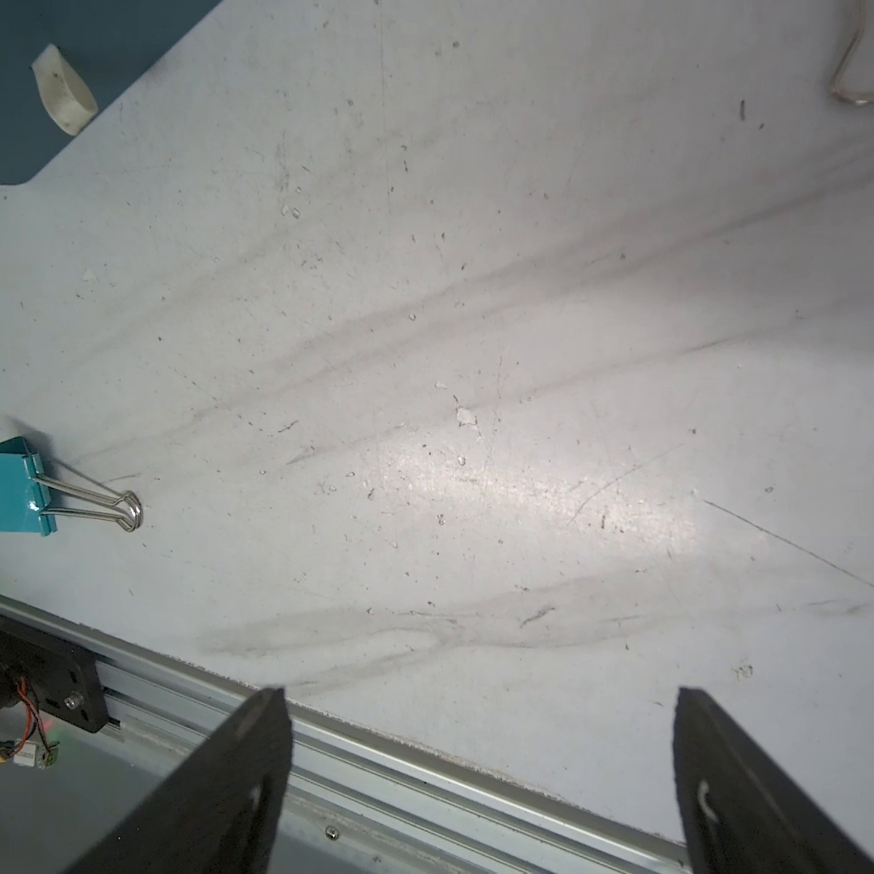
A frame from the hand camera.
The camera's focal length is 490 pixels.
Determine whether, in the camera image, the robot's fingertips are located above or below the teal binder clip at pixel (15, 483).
below

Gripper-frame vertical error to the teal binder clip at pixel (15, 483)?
down 2.4 inches

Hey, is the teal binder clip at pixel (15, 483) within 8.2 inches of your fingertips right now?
no

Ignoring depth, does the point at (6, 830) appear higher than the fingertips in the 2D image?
no

